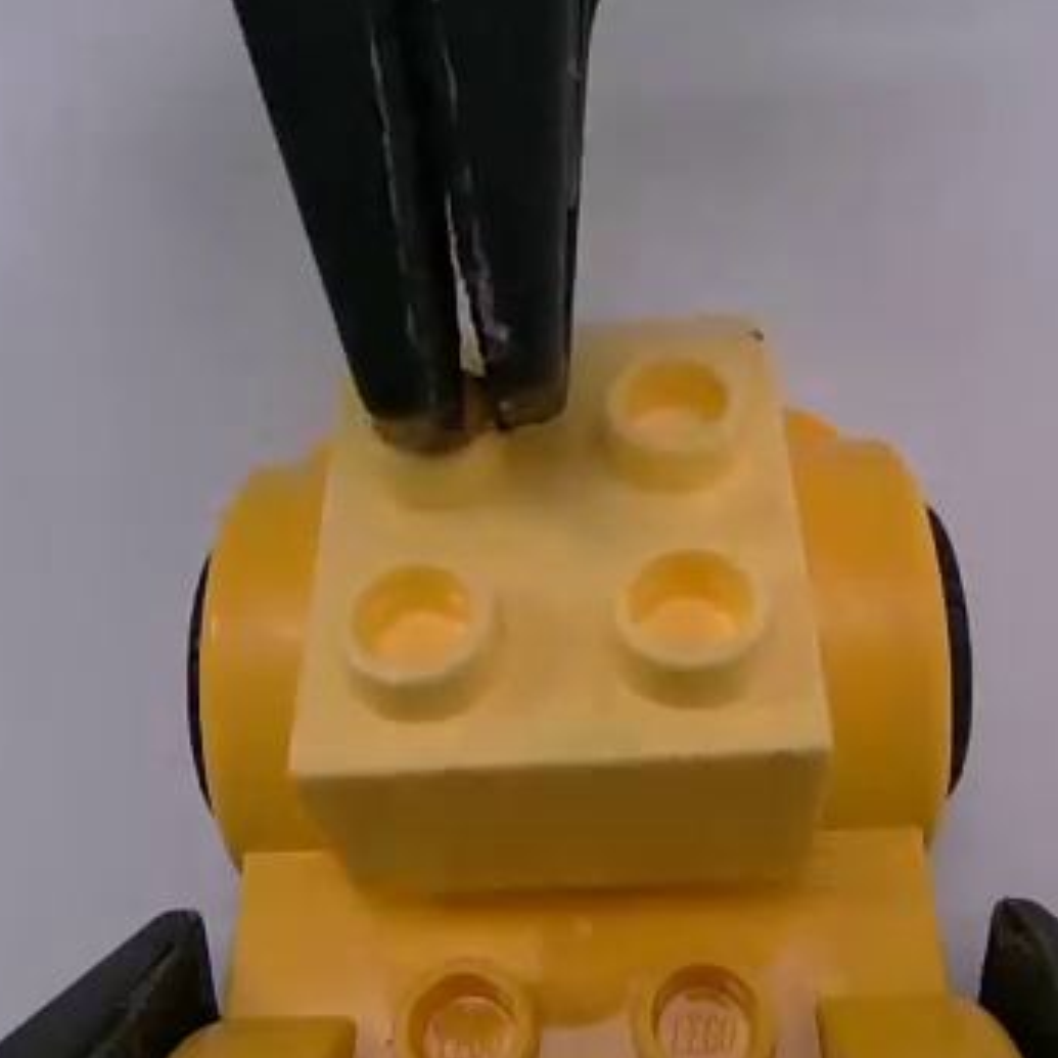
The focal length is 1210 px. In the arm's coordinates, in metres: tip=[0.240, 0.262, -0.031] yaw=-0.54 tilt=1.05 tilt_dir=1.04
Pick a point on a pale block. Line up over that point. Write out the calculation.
Pale block: at (565, 829)
Going straight down, the gripper lands at: (604, 979)
Error right in the picture ≈ -0.002 m
Error up in the picture ≈ 0.003 m
Picture right, in the arm's axes = (cos(yaw), sin(yaw)) = (cos(-0.54), sin(-0.54)) = (0.858, -0.514)
Picture up, in the arm's axes = (-sin(yaw), cos(yaw)) = (0.514, 0.858)
Move = error right × picture right + error up × picture up = -0.002 × (0.858, -0.514) + 0.003 × (0.514, 0.858) = (0.000, 0.004) m
Target = tip + move = (0.240, 0.262) + (0.000, 0.004) = (0.240, 0.266) m
Distance to move = √(0.000² + 0.004²) = 0.004 m
Lined up already (within 0.02 m)? 0.004 < 0.02, so yes
